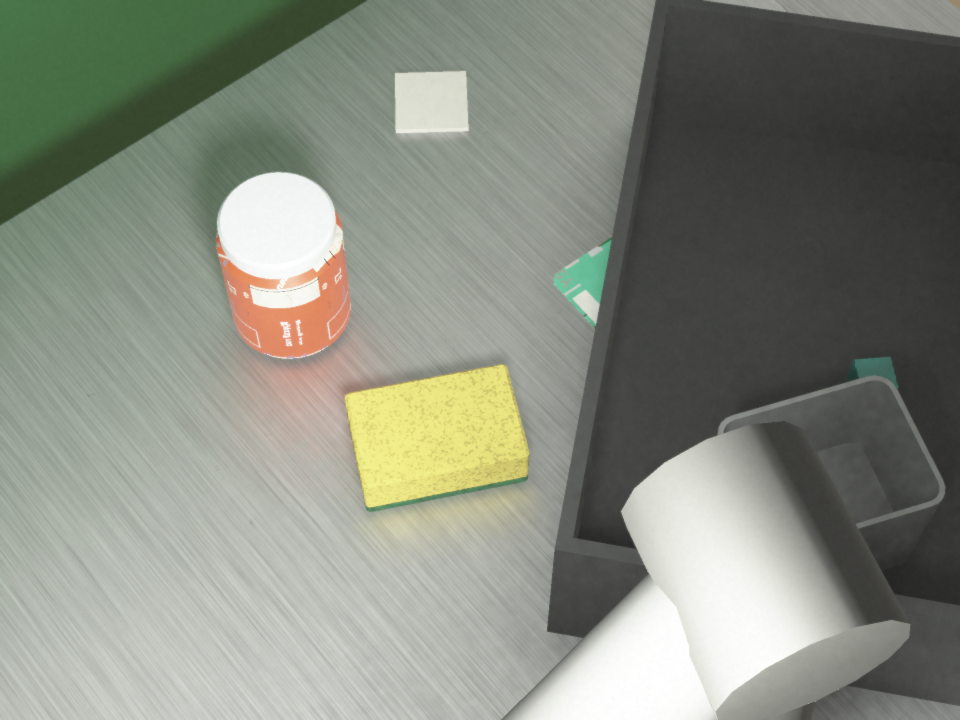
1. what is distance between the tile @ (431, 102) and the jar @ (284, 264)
Around 0.245 metres, point to point.
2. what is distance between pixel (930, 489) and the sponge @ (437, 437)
Around 0.292 metres, point to point.
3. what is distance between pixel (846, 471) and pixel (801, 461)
Around 0.561 metres, point to point.
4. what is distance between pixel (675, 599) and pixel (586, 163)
Around 0.706 metres, point to point.
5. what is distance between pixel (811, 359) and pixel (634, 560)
Around 0.261 metres, point to point.
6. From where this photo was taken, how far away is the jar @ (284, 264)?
Approximately 1.011 metres.
